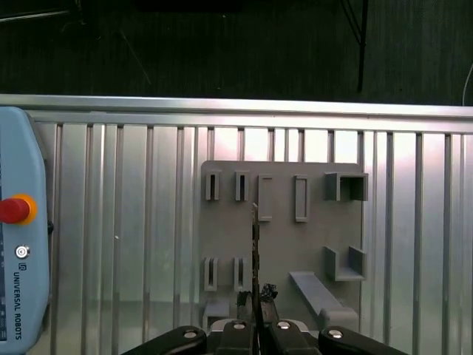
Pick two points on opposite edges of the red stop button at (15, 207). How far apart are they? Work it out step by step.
Actual size: about 2.7 cm
Opposite edges: (15, 198), (15, 222)
Size in pixels = 222 - 198 = 24 px
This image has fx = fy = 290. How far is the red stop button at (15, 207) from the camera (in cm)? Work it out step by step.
Depth = focal length * actual size / size in pixels = 290 * 2.7 / 24 = 32.6 cm
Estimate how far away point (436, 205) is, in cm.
38.5
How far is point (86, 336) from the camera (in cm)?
37.6
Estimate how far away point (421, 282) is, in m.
0.38
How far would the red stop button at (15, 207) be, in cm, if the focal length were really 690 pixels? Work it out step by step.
Depth = focal length * actual size / size in pixels = 690 * 2.7 / 24 = 77.6 cm
